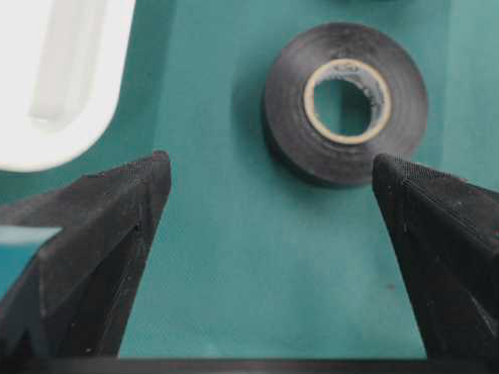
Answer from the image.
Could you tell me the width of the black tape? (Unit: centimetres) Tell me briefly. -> Maybe 6.9 cm.
